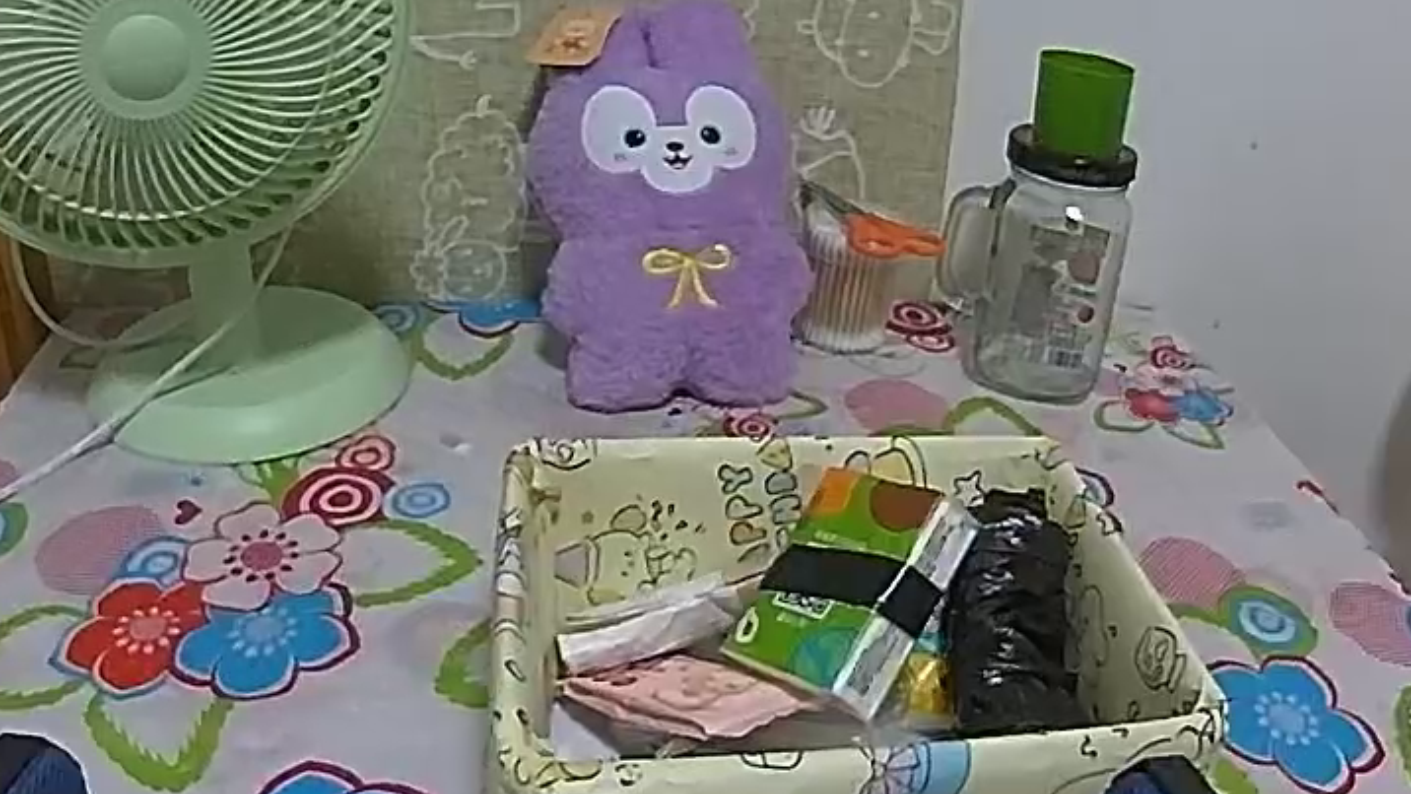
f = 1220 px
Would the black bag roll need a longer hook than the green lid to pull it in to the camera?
no
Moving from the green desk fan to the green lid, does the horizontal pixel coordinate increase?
yes
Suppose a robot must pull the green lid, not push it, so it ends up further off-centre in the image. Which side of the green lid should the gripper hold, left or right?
right
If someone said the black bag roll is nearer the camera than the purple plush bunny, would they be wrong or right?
right
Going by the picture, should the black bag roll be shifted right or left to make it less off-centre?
left
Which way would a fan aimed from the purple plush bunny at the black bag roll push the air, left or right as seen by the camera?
right
